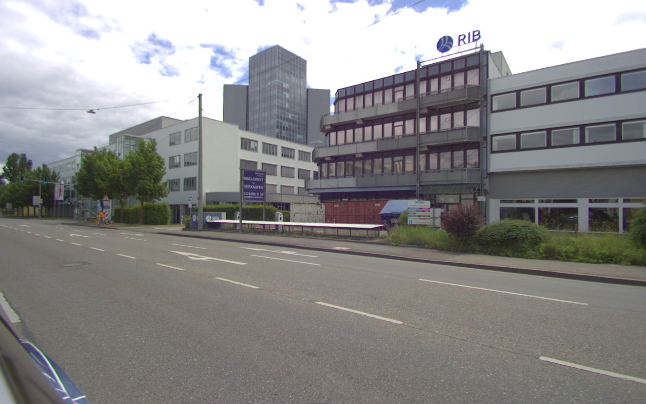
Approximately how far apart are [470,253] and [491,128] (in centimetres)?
2224

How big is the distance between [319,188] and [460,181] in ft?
51.8

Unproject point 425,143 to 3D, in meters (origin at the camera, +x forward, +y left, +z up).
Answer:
(31.66, -10.15, 5.25)

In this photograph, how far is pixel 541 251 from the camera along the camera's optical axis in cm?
1085

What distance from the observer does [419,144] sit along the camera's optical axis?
31930 mm

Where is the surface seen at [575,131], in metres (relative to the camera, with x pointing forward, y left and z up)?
(29.60, -22.69, 5.97)

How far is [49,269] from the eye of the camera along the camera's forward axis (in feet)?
26.4

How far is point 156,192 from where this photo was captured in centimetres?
3560

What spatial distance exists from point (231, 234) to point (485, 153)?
2298 cm

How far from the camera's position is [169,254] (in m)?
10.7

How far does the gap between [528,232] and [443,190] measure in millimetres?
18909

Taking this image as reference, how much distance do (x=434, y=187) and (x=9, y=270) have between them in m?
29.2

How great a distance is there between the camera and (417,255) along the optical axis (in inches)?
444

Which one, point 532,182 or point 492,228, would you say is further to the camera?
point 532,182

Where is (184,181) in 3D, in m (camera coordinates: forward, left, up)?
(52.08, 20.75, 2.96)

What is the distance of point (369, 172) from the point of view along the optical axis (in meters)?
36.9

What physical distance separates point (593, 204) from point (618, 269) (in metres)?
22.2

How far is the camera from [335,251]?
516 inches

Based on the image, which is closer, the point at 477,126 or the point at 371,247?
the point at 371,247

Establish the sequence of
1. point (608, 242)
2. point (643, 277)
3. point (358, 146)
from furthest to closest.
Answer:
point (358, 146) → point (608, 242) → point (643, 277)

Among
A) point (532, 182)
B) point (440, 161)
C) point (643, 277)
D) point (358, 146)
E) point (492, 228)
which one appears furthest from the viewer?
point (358, 146)

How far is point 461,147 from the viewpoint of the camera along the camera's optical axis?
101 feet

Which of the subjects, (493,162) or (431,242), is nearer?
(431,242)
